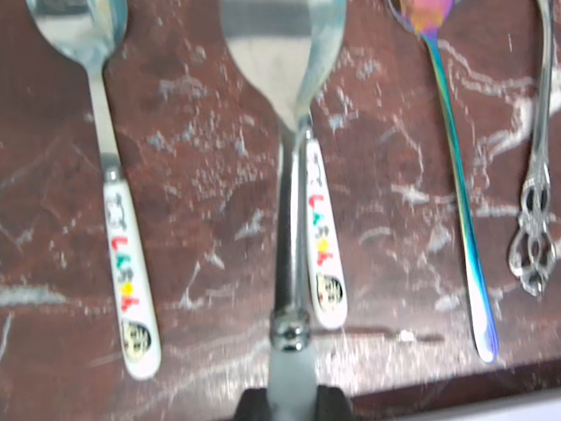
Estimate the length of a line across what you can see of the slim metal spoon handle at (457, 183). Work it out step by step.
Real span ≈ 15.8 cm
Edge pixels: (430, 35), (490, 362)
Span in pixels = sqrt((490 - 430)^2 + (362 - 35)^2) = 332 px
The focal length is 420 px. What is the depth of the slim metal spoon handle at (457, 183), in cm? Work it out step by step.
Depth = focal length * real span / span in pixels = 420 * 15.8 / 332 = 20.0 cm
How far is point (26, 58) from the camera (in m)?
0.174
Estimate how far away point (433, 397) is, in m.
0.215
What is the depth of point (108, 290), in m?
0.188
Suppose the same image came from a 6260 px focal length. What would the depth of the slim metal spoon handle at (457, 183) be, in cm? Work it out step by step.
Depth = focal length * real span / span in pixels = 6260 * 15.8 / 332 = 297.9 cm
